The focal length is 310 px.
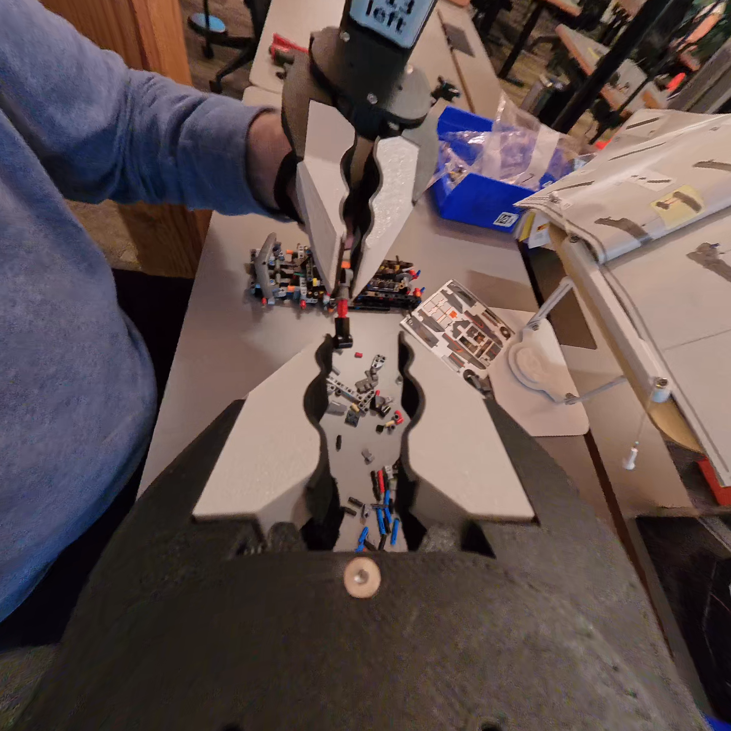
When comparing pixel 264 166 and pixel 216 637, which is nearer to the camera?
pixel 216 637

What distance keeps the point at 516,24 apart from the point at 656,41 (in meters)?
1.609

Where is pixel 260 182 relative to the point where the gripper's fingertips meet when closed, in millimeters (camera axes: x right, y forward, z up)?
(-95, 123, 150)

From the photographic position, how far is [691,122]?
14.63 inches

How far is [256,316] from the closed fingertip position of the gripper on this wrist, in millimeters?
292

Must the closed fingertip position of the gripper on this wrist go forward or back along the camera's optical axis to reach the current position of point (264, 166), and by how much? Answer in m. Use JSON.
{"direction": "forward", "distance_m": 0.110}

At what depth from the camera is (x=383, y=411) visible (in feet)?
1.270

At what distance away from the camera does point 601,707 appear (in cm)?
3.8

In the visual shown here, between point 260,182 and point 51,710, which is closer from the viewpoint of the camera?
point 51,710

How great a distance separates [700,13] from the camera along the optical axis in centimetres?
356.3

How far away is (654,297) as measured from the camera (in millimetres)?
322

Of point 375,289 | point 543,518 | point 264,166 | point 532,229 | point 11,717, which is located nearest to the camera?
point 543,518

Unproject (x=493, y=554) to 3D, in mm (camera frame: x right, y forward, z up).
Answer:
(24, 56, -35)

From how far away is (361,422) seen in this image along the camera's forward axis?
0.382 metres

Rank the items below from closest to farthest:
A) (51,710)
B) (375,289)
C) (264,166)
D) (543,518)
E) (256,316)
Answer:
(51,710)
(543,518)
(264,166)
(256,316)
(375,289)

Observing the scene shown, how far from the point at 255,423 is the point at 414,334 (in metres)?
0.401

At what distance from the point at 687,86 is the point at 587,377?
0.701 metres

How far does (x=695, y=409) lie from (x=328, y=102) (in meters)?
0.402

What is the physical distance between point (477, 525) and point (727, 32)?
668.3cm

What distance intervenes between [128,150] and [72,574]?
44.6 centimetres

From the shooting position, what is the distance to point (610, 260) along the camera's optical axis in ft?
1.153

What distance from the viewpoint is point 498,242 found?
0.641 meters

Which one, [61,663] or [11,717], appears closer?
[61,663]

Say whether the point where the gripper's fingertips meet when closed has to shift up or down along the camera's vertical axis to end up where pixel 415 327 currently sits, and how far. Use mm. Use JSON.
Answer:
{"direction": "up", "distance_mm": 43}

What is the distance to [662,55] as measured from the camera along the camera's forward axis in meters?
3.470

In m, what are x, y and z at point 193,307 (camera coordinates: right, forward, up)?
(-0.213, 0.381, 0.072)

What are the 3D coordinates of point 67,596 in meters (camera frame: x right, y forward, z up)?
(-0.321, 0.331, -0.249)
